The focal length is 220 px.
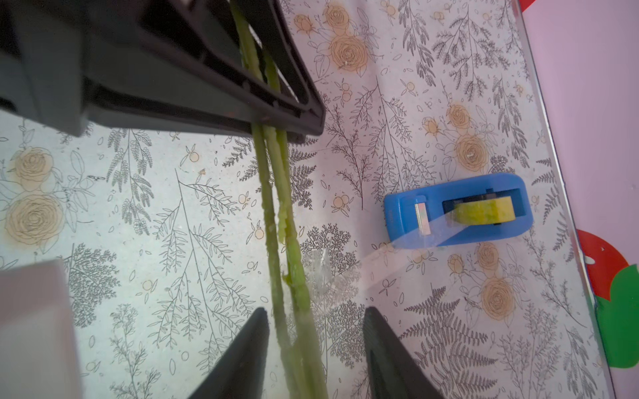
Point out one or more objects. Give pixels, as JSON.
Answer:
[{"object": "back wall", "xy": [587, 103]}, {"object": "loose clear strip", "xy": [323, 273]}]

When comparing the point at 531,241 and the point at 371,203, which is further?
the point at 531,241

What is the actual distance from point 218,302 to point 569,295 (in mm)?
374

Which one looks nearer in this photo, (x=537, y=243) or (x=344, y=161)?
(x=344, y=161)

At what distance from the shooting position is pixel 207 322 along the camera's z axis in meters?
0.19

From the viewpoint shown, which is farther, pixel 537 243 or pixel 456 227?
pixel 537 243

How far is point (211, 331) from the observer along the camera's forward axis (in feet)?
0.62

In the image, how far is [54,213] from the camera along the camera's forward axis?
0.598 feet

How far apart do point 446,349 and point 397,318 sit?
59 mm

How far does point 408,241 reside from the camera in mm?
201

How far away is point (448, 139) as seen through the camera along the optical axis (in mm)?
251

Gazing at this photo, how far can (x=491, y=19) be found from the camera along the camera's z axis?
0.934ft

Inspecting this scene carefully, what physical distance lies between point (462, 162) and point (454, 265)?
0.10 m

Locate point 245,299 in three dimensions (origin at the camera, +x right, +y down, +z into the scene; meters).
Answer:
(-0.063, 0.085, 0.196)

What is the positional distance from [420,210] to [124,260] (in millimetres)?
250

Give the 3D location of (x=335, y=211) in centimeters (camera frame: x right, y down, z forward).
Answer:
(1.9, 1.4, 21.9)

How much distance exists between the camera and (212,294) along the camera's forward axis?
0.633ft

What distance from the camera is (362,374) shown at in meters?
0.20
